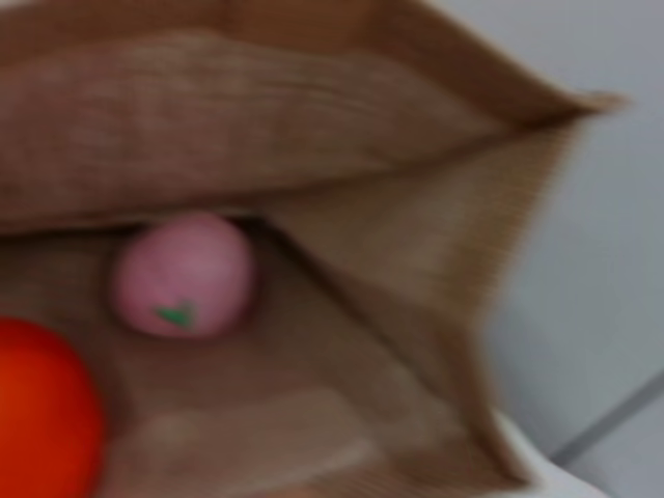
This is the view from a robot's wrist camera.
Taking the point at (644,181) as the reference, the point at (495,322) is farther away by nine centimetres.
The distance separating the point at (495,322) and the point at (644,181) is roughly thirteen centimetres.
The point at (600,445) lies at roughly thirty-six centimetres from the camera.
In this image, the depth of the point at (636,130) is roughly thirty centimetres.
